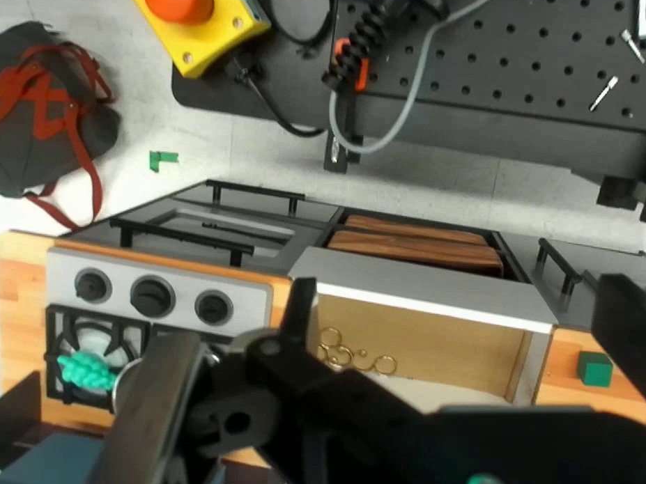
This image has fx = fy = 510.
Would you say the spot at [576, 443] lies more than 0.16 meters from where the camera is? Answer yes or no.
No.

Is the camera closer to the spot at [506, 409] than to the spot at [603, 124]? Answer yes or no.
Yes.

Which is farther away in this picture, the spot at [291, 228] or the spot at [631, 404]?
I'd go with the spot at [291, 228].

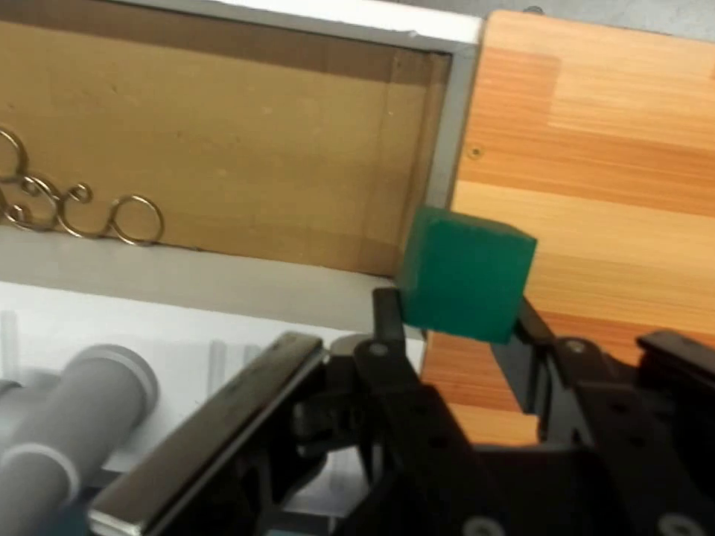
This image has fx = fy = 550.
Would you say the spot at [203, 43] lies more than 0.2 meters from where the camera is? Answer yes or no.
Yes.

Is the camera closer to the spot at [209, 119] than to the spot at [419, 357]? Answer yes or no.
No.

Which is farther away in this picture, the spot at [637, 163] or the spot at [407, 360]?
I'd go with the spot at [637, 163].

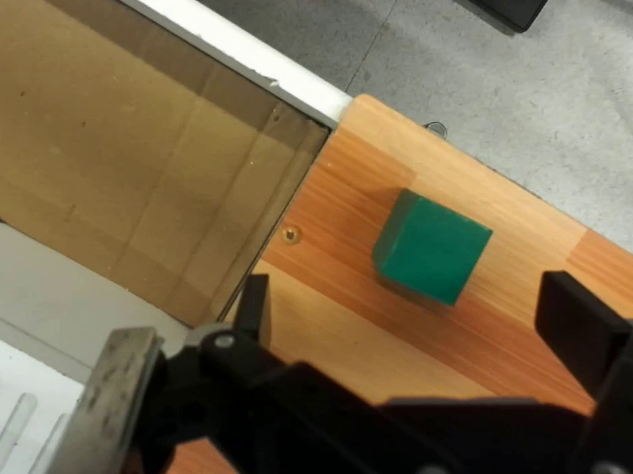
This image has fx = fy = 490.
Would you say the spot at [293, 356] lies more than 0.1 meters from where the camera is? Answer yes or no.
Yes.

Is the camera closer to the spot at [467, 300] than to the spot at [68, 120]? Answer yes or no.
Yes.

Which is farther away in this picture, the spot at [427, 161] or the spot at [613, 115]?
I'd go with the spot at [613, 115].

